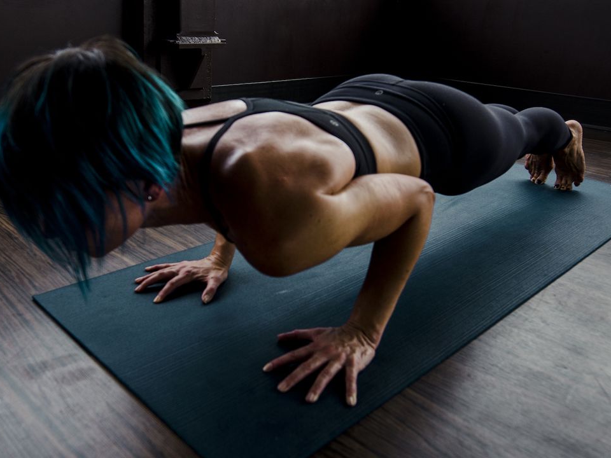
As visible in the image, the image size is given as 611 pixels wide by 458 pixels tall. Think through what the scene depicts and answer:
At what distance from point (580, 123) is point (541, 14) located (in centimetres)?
72

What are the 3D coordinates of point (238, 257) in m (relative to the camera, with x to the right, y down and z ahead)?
(-0.18, 0.08, 1.51)

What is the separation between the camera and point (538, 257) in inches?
65.3

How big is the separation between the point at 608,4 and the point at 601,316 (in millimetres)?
2755

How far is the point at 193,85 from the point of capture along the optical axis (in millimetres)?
2856

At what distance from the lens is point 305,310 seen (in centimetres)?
129

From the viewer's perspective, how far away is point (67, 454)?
849 mm

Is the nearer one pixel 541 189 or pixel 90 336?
pixel 90 336

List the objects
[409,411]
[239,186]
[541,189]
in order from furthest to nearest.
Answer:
[541,189], [409,411], [239,186]

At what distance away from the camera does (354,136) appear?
3.46ft

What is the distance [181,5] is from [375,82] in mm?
1575

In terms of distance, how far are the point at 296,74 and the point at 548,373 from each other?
2807mm

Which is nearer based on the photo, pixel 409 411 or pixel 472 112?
pixel 409 411

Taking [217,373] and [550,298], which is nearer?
[217,373]

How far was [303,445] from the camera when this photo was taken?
90 centimetres

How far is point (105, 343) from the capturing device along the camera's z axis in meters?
1.10

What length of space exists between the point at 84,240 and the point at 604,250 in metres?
1.56

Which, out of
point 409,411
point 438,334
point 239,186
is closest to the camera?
point 239,186

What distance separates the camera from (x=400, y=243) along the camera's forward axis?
1.05m

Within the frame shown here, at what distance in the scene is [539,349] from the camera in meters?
1.23

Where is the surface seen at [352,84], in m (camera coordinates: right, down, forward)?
(0.11, -0.35, 1.40)

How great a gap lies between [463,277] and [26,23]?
6.74ft

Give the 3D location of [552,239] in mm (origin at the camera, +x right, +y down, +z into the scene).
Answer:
(747, 32, 1787)
